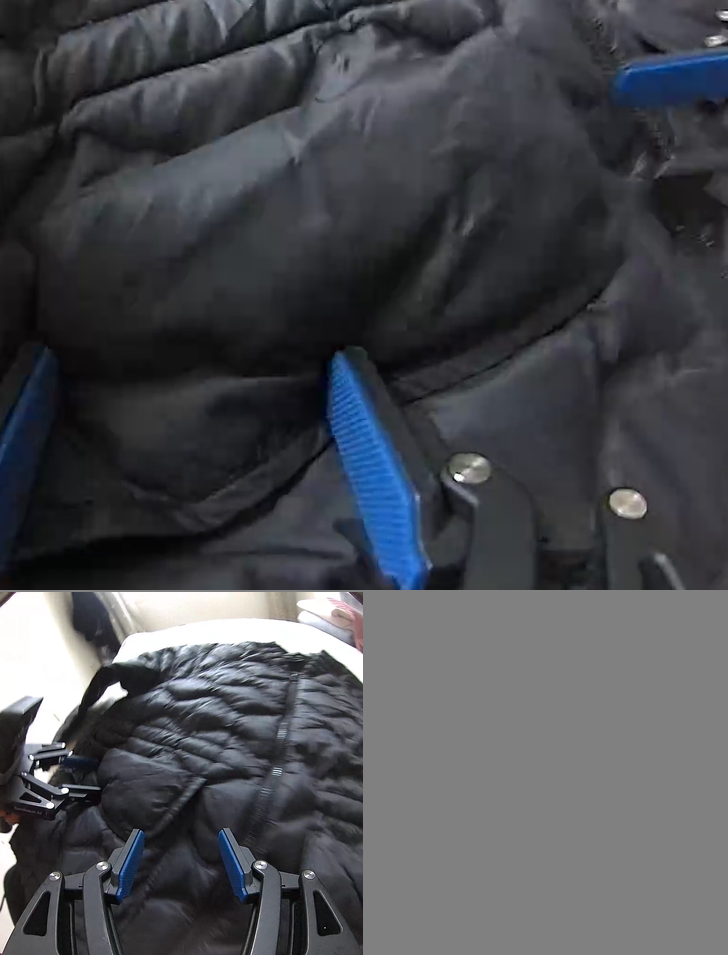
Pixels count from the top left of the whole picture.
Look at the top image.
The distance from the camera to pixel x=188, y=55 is 13cm.
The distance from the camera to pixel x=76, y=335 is 11cm.
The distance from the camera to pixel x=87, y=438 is 11cm.
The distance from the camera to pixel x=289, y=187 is 12cm.
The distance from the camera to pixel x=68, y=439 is 11cm.
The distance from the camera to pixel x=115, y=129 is 12cm.
